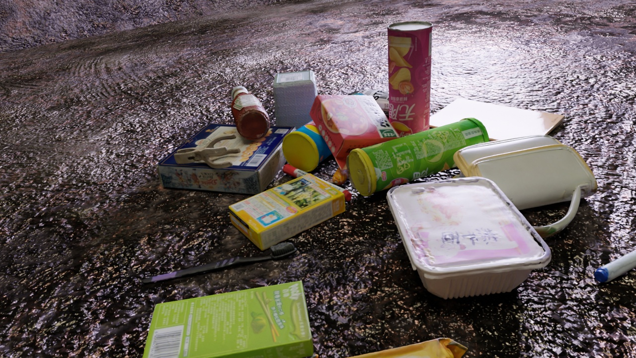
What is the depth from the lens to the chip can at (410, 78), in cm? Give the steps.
Opposite edges: (409, 21), (409, 134)
Physical size parallel to the image plane ≈ 18.3 cm
Size in pixels = 134 - 21 = 113 px
Focal length ≈ 460 px
Depth = focal length * physical size / size in pixels = 460 * 18.3 / 113 = 74.5 cm
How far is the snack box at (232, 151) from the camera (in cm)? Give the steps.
Opposite edges: (158, 163), (281, 168)
Physical size parallel to the image plane ≈ 21.3 cm
Size in pixels = sqrt((281 - 158)^2 + (168 - 163)^2) = 123 px
Depth = focal length * physical size / size in pixels = 460 * 21.3 / 123 = 79.7 cm
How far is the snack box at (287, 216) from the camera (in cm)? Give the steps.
Opposite edges: (240, 231), (340, 188)
Physical size parallel to the image plane ≈ 15.1 cm
Size in pixels = sqrt((340 - 240)^2 + (231 - 188)^2) = 109 px
Depth = focal length * physical size / size in pixels = 460 * 15.1 / 109 = 63.7 cm
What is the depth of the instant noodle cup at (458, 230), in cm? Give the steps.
Opposite edges: (403, 244), (547, 244)
Physical size parallel to the image plane ≈ 16.4 cm
Size in pixels = 547 - 403 = 144 px
Depth = focal length * physical size / size in pixels = 460 * 16.4 / 144 = 52.4 cm
